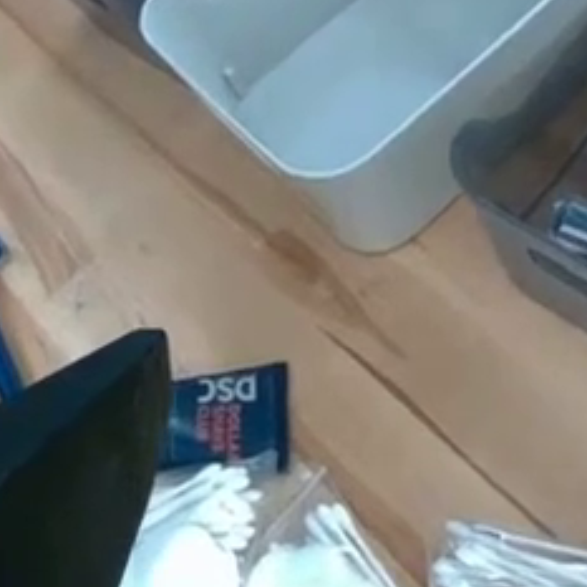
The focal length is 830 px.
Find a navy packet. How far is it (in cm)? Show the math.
Location: (227, 409)
Endpoints: (224, 374), (224, 462)
Size in the image = 462 − 374 = 88 px
Physical size ≈ 3.6 cm
Depth = focal length × physical size / size in the image = 830 × 3.6 / 88 = 34.0 cm
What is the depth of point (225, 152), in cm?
40.6
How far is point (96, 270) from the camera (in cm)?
39.0
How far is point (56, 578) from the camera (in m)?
0.077
